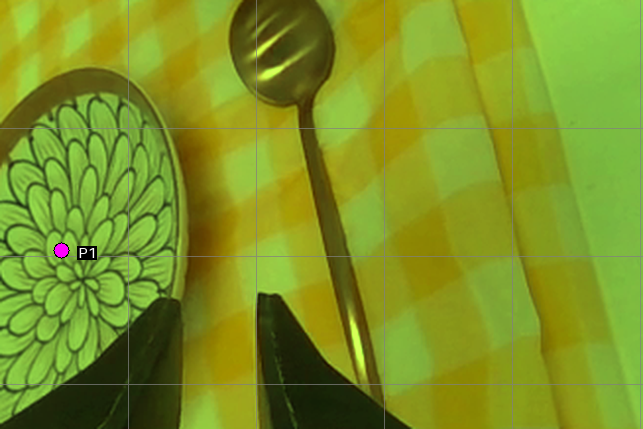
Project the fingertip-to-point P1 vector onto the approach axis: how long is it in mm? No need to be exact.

170 millimeters

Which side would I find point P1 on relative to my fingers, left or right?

Left

